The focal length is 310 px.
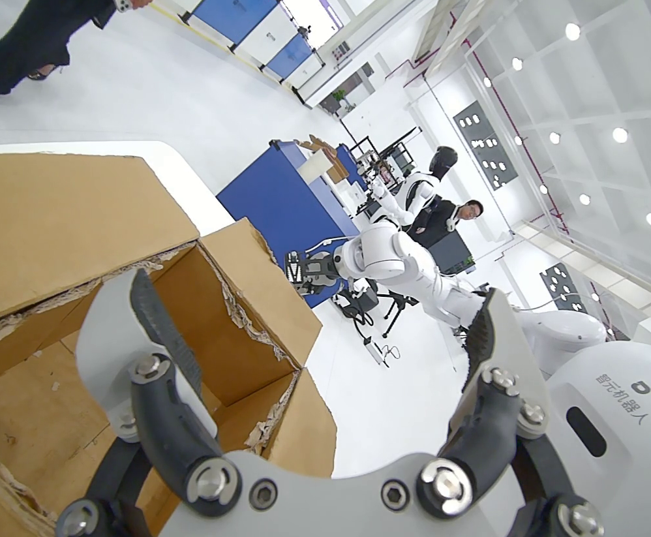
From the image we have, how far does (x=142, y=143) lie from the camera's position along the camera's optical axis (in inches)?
27.34

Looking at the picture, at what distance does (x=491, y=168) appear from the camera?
633.6 cm

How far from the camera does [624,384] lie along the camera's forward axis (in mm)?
336

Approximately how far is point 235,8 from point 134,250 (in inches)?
200.87

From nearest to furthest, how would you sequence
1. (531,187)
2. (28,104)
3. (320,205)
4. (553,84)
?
(320,205)
(28,104)
(553,84)
(531,187)

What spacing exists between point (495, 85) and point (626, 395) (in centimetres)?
746.3

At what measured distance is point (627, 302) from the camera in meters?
4.625

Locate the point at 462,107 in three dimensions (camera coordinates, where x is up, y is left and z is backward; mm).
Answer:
(3288, -2787, -6282)

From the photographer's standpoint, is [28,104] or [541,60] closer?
[28,104]

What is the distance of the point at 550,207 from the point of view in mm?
6145

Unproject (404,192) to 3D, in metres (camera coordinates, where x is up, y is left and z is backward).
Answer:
(0.617, -0.648, -2.550)

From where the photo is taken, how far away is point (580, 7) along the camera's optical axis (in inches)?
125.71

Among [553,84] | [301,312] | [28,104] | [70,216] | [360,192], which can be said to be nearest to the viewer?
[70,216]

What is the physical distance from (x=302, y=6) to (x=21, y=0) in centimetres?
485.2

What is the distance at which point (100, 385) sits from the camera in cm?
7.3

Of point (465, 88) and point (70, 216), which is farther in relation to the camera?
point (465, 88)

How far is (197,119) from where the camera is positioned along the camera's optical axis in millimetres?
2781

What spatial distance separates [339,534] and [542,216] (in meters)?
7.762

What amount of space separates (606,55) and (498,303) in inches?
201.16

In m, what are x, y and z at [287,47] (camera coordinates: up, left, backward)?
(3.755, 0.651, -5.267)

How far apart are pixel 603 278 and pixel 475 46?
4.839m

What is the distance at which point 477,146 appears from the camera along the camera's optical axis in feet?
20.752

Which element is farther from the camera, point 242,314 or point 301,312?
point 301,312
